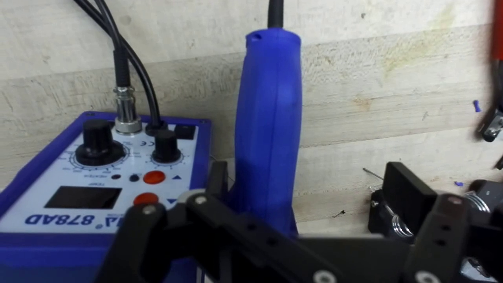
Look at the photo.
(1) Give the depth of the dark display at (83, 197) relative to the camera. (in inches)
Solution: In camera coordinates, the dark display at (83, 197) has a depth of 5.8 inches.
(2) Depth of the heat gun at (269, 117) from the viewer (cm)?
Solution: In camera coordinates, the heat gun at (269, 117) has a depth of 14.9 centimeters.
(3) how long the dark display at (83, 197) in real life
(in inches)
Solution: The span of the dark display at (83, 197) along its longest direction is 1.2 inches.
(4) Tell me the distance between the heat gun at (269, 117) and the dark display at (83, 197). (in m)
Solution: The straight-line distance between the heat gun at (269, 117) and the dark display at (83, 197) is 0.104 meters.
